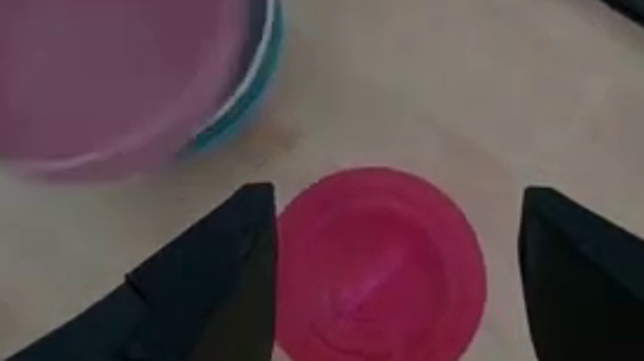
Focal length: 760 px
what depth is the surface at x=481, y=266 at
17.7 inches

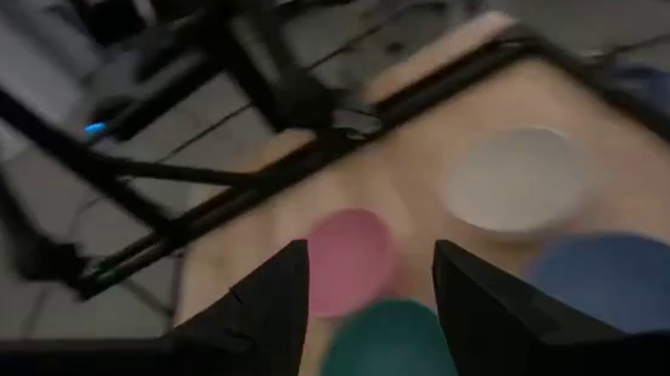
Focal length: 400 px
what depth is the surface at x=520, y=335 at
2.5 inches

